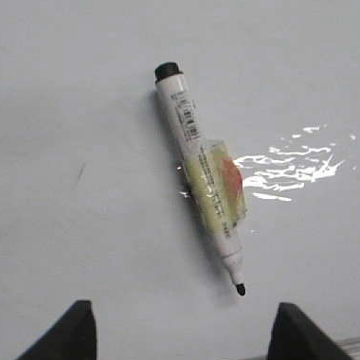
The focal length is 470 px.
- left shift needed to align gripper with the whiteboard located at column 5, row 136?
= yes
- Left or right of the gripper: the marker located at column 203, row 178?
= right
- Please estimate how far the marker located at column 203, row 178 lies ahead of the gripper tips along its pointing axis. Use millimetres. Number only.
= 134
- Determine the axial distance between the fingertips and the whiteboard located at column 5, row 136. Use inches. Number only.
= 6.3
